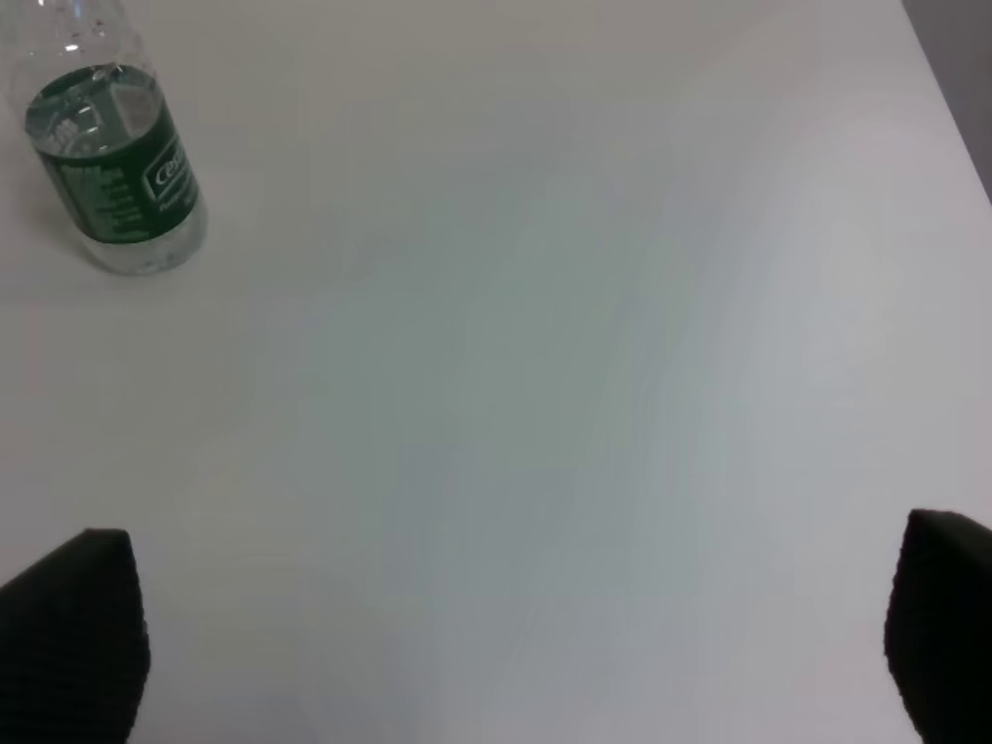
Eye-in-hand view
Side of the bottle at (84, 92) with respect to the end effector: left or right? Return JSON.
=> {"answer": "left"}
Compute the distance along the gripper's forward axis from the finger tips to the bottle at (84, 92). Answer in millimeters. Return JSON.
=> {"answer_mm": 289}
